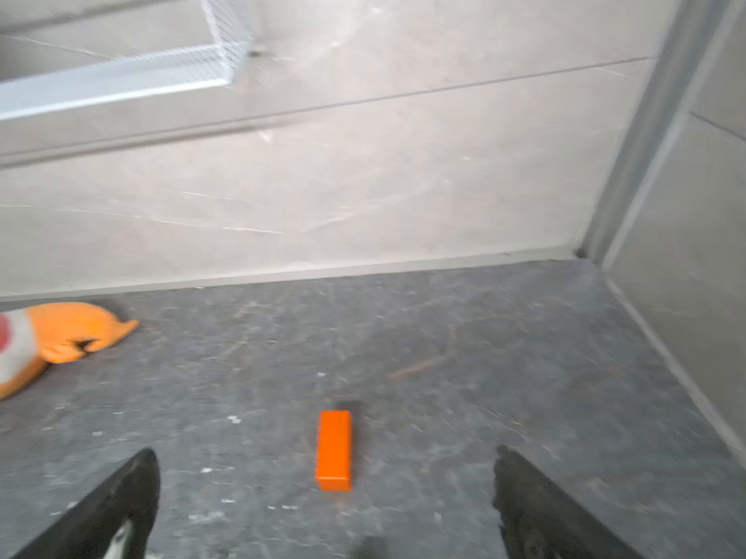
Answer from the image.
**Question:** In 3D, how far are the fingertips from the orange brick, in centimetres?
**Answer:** 23.3

